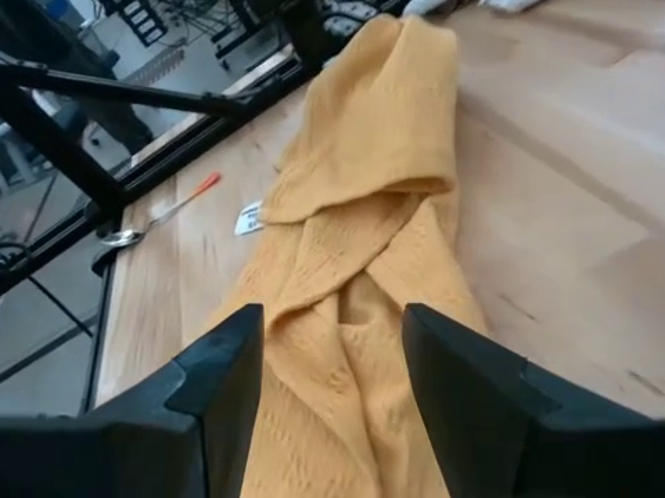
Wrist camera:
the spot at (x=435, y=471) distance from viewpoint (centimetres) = 21.7
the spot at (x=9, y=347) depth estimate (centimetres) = 215.2
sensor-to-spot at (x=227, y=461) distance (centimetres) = 7.0
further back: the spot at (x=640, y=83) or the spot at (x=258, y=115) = spot at (x=258, y=115)
